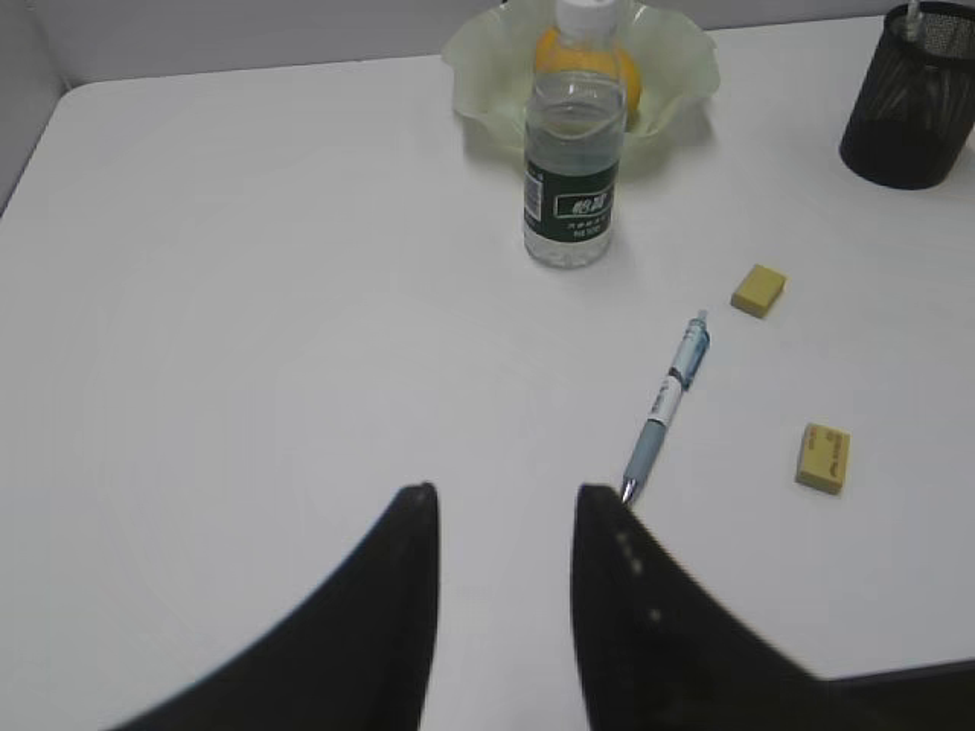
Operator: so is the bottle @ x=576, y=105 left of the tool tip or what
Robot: no
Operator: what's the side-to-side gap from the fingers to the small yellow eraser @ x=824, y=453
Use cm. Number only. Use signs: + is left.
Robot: -17.0
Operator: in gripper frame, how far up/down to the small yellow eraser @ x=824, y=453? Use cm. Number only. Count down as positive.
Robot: 12.2
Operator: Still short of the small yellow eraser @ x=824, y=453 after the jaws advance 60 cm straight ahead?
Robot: no
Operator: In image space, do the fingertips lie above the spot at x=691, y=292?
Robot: no
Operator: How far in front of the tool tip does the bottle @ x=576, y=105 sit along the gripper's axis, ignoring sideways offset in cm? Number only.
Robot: 33.8
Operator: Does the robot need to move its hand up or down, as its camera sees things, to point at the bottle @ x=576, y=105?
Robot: up
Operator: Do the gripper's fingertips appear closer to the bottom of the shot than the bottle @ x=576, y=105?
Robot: yes
